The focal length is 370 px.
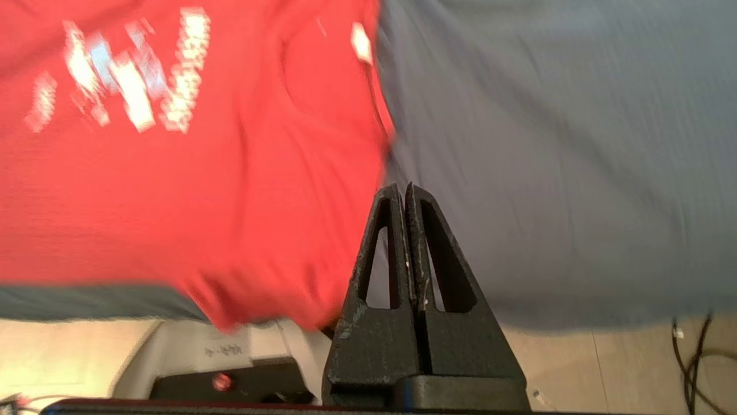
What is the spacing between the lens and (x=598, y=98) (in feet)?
0.961

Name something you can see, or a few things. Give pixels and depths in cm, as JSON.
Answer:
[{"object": "sheet", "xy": [547, 172], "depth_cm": 29.2}]

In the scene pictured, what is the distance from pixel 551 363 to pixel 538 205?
0.651 metres

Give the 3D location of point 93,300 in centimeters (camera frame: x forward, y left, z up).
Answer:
(37.1, 27.9, -9.1)

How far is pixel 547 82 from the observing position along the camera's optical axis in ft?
0.997

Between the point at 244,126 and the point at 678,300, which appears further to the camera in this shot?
the point at 244,126

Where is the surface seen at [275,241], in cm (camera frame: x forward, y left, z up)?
(31.4, 7.9, -2.7)

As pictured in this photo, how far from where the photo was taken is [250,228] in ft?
1.050

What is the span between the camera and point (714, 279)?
0.254 metres

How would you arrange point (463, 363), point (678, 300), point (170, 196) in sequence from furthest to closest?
point (170, 196) → point (678, 300) → point (463, 363)

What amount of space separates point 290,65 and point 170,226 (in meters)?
0.186

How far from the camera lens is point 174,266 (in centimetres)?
33.0

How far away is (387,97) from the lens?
1.069 feet

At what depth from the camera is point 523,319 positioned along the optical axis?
27.9 cm

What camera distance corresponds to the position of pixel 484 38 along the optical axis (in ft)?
1.059

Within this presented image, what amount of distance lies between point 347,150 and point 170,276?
0.639 ft

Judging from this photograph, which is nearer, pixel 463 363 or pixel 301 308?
pixel 463 363

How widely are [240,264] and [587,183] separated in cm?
28.8
